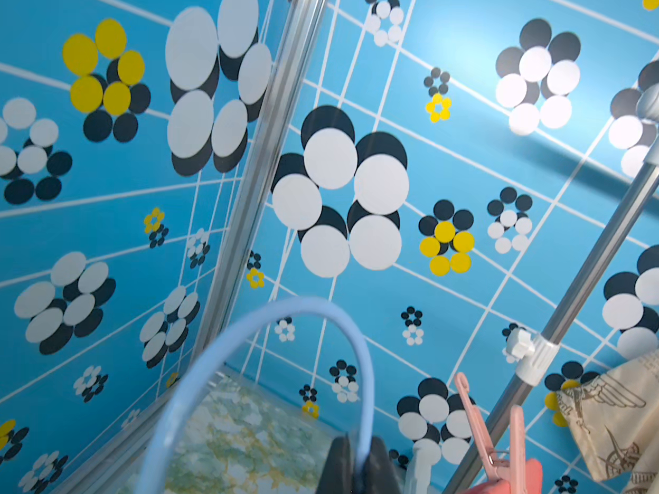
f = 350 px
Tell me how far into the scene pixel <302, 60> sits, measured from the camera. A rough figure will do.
About 55 cm.
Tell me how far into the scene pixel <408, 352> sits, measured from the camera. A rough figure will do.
About 64 cm.
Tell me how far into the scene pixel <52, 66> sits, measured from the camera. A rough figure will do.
About 28 cm.
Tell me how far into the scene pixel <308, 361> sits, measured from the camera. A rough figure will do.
About 70 cm.
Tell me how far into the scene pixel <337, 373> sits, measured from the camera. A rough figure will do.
About 69 cm.
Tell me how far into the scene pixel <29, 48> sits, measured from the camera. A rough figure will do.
About 26 cm.
